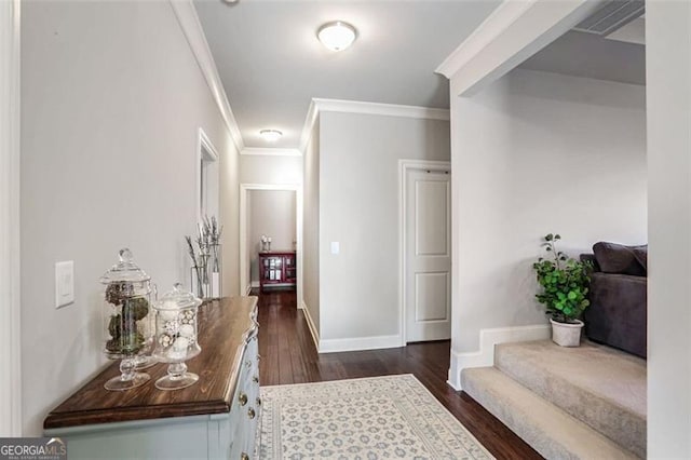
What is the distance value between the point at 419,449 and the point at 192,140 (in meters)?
2.52

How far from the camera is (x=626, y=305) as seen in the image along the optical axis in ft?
8.22

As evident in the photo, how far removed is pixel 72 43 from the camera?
3.46ft

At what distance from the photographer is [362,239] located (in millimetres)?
3799

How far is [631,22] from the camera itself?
7.57ft

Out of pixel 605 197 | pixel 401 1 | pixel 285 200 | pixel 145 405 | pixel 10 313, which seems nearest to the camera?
pixel 10 313

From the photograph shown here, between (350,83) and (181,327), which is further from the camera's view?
(350,83)

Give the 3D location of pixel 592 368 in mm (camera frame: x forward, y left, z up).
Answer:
(2279, -1652, -929)

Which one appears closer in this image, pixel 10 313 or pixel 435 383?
pixel 10 313

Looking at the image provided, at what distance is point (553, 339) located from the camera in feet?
9.34

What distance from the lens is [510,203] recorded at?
291 cm

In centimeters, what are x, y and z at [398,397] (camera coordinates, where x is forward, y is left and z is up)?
(260, -41, -128)

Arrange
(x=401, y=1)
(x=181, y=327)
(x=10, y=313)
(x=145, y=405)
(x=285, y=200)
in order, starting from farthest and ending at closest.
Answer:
(x=285, y=200)
(x=401, y=1)
(x=181, y=327)
(x=145, y=405)
(x=10, y=313)

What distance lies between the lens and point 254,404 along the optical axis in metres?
1.76

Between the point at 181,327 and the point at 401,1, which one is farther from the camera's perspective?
the point at 401,1

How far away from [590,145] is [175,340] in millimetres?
3613

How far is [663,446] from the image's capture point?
1.24 meters

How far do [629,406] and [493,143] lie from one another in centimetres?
200

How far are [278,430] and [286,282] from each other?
17.2 feet

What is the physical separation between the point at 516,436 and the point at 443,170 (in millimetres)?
2779

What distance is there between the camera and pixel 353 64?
9.43 feet

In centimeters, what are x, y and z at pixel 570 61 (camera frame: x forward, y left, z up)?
(284, -188, 141)

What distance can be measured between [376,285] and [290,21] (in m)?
2.64
